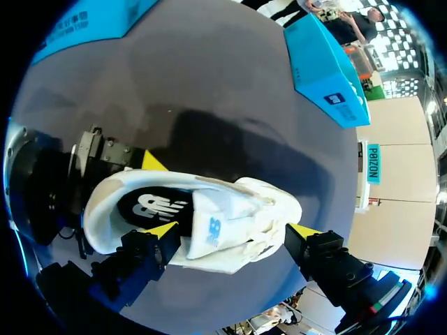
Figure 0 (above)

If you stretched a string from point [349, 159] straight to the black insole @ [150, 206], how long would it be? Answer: roughly 0.747 m
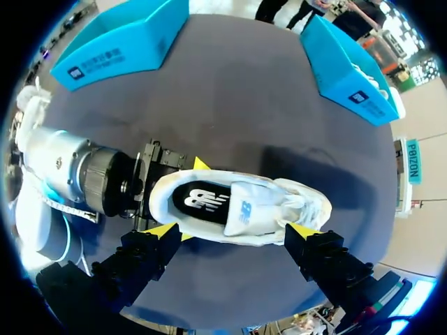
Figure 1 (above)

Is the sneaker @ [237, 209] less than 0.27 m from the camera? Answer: yes
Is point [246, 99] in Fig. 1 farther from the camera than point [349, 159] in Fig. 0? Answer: no
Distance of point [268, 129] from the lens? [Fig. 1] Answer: roughly 0.271 m
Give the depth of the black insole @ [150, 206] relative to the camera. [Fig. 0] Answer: roughly 0.136 m
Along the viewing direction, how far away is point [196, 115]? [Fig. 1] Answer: roughly 0.248 m
